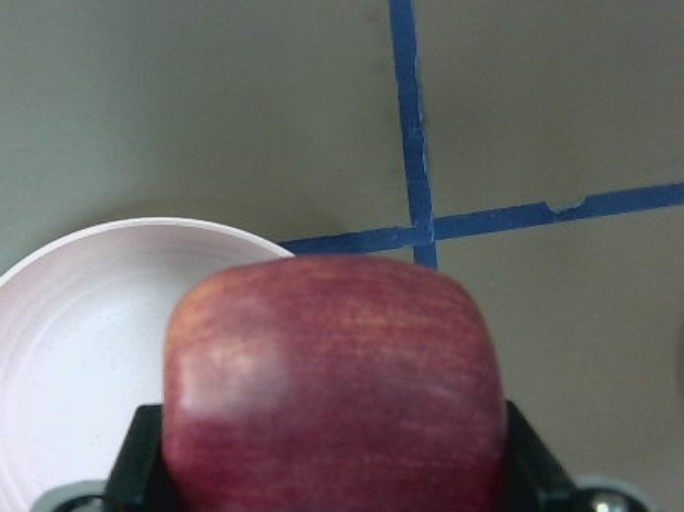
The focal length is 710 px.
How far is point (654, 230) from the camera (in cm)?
30.8
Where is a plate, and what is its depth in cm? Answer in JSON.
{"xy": [53, 359], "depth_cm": 31.5}
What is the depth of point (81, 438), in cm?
32.4
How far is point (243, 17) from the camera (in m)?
0.290
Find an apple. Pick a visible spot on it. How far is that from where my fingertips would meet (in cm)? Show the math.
Where the fingertips would meet: pixel (325, 437), depth ≈ 15.9 cm
Apple: pixel (333, 403), depth ≈ 13.0 cm
Forward = object depth − fingertip depth = 13.0 − 15.9 = -2.9 cm
Right of the fingertips ≈ -0.1 cm
Down from the fingertips ≈ -1.3 cm
Distance = √(forward² + right² + down²) = √((-2.9)² + (-0.1)² + (-1.3)²) = 3.2 cm
